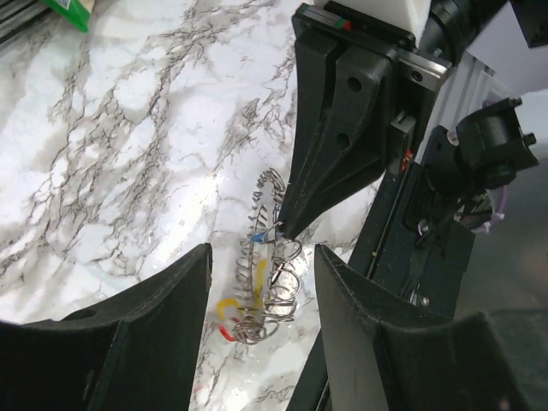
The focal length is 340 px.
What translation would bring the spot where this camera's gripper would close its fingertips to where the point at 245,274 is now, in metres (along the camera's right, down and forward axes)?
(-0.028, 0.053, 0.225)

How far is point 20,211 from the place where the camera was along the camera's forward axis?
32.9 cm

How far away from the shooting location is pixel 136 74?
41.7 cm

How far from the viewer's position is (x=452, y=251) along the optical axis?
466mm

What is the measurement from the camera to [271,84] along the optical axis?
475 millimetres

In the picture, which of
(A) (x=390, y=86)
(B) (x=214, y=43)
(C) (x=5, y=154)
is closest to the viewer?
(A) (x=390, y=86)

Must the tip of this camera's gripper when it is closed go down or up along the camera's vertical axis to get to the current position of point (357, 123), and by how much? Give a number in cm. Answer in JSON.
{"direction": "up", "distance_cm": 6.0}

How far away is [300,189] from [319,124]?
41 mm

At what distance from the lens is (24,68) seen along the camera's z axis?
37.8 cm

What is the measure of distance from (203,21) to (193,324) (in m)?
0.48

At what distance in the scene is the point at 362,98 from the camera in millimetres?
152

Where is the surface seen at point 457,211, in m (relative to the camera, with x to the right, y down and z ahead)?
(0.268, 0.002, 0.492)

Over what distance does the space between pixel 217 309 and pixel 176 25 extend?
1.262 ft

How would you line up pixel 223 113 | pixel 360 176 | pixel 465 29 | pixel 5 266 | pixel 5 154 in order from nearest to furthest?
pixel 465 29 → pixel 360 176 → pixel 5 266 → pixel 5 154 → pixel 223 113

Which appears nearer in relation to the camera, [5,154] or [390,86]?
[390,86]

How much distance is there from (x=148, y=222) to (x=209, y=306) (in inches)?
4.39

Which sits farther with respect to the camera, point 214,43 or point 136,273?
point 214,43

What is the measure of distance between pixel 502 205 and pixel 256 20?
47.7 centimetres

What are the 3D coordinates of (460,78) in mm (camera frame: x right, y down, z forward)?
(336, -240, 607)

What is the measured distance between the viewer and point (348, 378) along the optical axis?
79 mm

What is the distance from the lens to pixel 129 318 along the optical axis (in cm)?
7.0

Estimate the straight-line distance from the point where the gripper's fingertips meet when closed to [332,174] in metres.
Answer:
0.07

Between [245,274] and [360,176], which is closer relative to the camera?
[360,176]

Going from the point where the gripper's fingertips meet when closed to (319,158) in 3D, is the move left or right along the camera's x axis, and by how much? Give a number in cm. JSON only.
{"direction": "right", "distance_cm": 3.1}

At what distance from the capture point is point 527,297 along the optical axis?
1.573ft

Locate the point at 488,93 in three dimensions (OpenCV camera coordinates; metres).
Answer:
(0.393, -0.215, 0.615)

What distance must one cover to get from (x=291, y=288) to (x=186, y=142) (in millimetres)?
215
